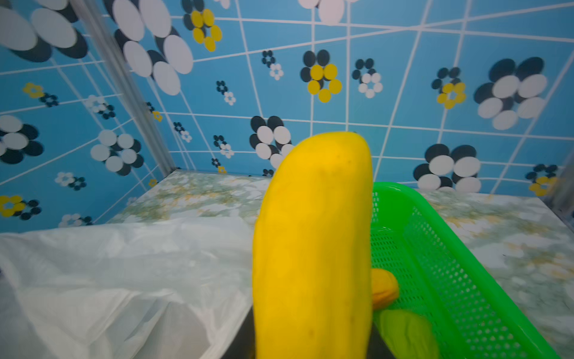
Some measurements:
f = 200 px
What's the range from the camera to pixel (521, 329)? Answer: About 19.2 centimeters
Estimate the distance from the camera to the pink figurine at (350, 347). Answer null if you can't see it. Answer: null
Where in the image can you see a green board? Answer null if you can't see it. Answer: null
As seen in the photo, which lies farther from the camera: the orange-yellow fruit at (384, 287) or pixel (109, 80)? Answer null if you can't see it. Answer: Pixel (109, 80)
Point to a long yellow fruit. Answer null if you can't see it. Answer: (314, 249)
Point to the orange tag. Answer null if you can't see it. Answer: null
